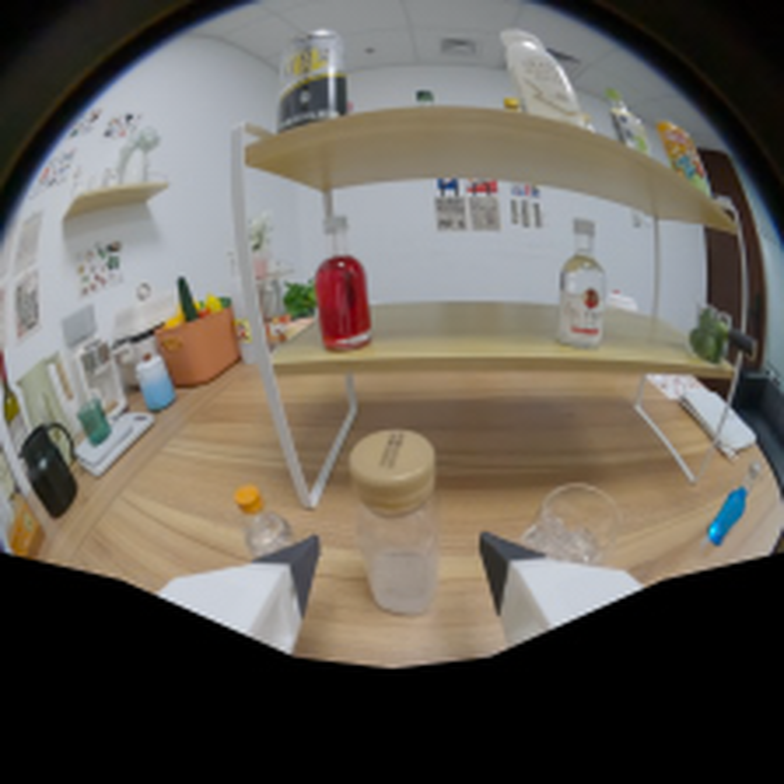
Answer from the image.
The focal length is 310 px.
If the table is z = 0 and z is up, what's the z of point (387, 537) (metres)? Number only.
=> 0.107
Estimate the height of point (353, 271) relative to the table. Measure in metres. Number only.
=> 0.217
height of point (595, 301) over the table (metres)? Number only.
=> 0.198
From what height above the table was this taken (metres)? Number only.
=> 0.229
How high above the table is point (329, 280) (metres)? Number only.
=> 0.213
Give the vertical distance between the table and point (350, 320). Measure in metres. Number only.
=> 0.182
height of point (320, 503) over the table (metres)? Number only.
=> 0.000
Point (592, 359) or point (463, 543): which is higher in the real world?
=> point (592, 359)
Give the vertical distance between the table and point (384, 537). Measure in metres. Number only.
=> 0.107
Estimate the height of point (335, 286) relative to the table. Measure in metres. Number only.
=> 0.208
